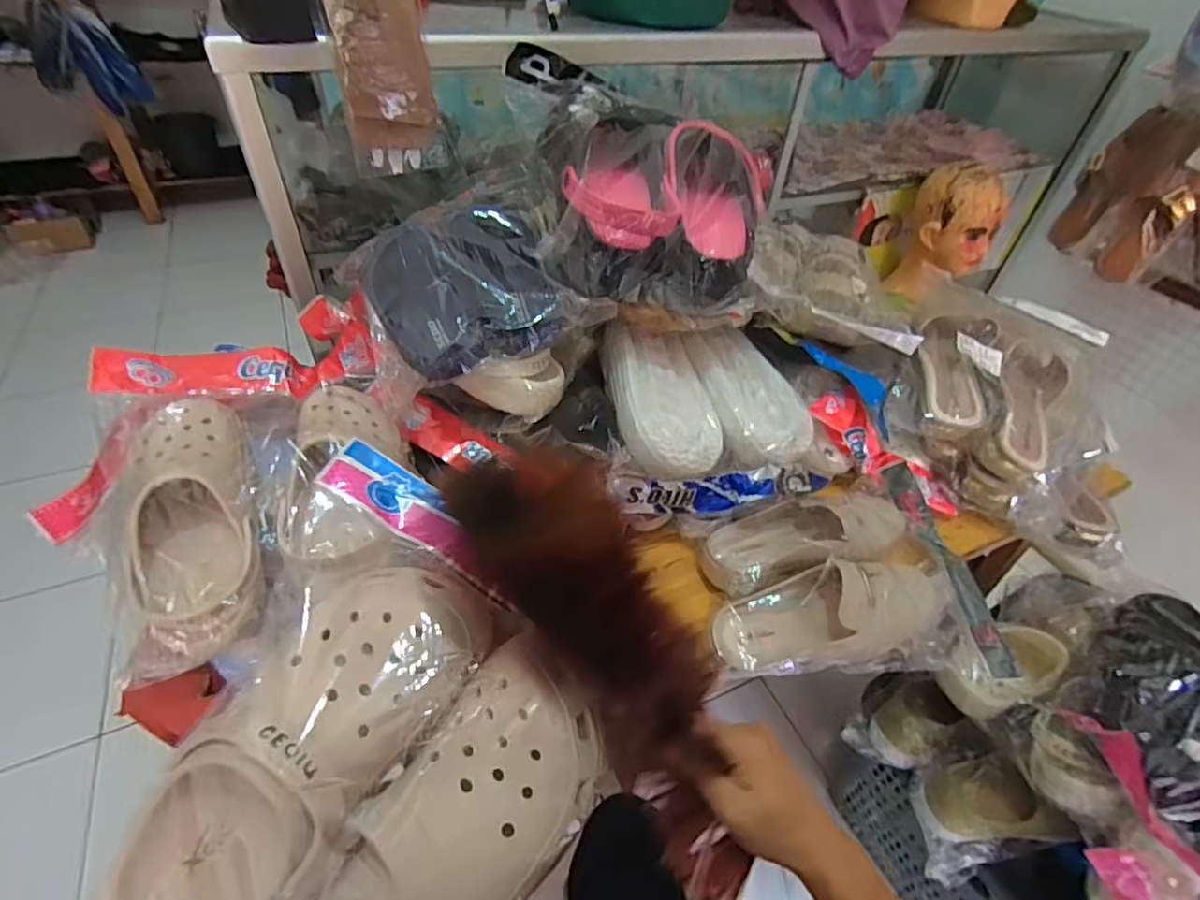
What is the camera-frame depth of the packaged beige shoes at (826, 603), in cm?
60.3
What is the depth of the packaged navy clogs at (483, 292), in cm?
58.4
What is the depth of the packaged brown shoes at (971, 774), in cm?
72.7
